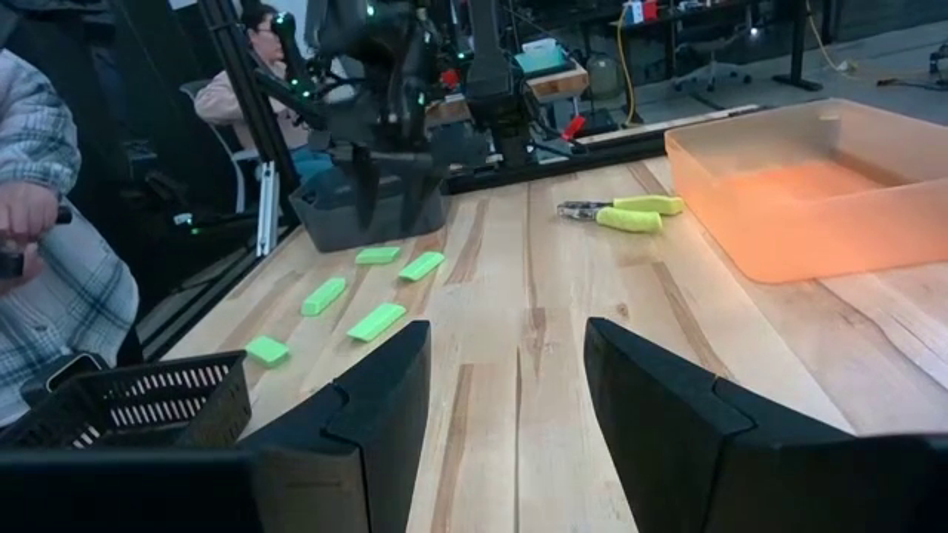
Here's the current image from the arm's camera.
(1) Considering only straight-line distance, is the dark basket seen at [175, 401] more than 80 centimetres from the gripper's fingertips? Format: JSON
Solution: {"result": false}
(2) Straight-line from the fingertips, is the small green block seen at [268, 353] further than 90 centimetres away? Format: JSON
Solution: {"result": false}
